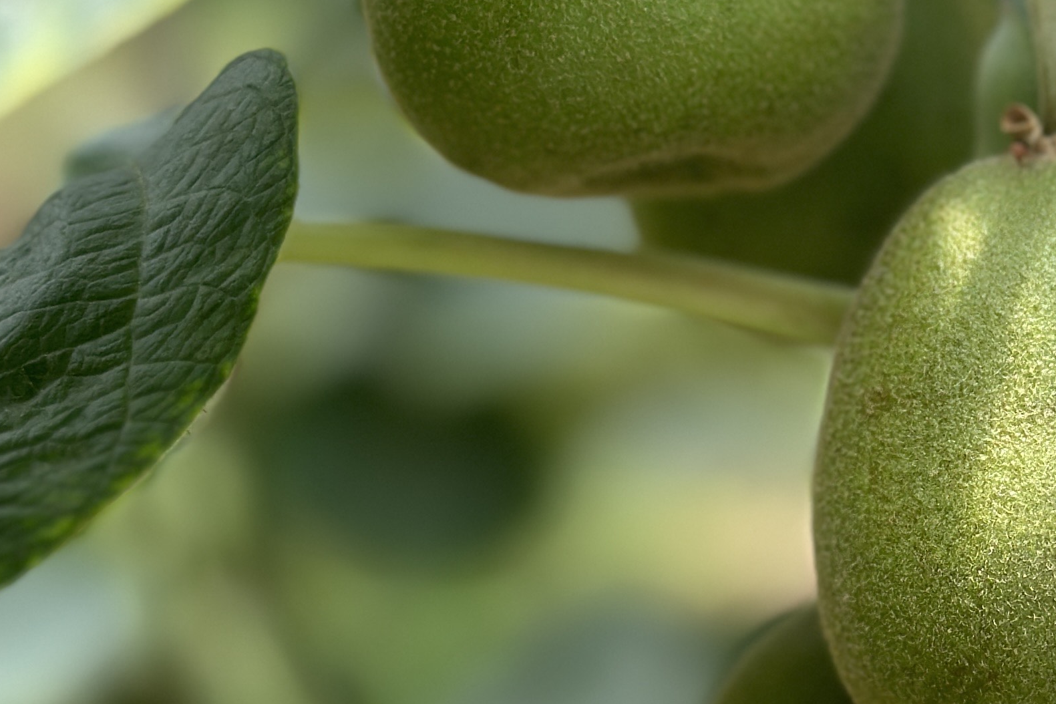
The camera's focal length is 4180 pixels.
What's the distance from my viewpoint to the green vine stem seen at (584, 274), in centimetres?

40.7 centimetres

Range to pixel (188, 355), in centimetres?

34.5 centimetres

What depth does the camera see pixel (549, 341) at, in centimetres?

67.3 centimetres

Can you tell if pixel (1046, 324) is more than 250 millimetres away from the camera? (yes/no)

yes

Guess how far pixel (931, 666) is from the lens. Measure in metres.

0.355 metres

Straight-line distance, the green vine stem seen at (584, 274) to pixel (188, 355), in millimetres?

70 millimetres

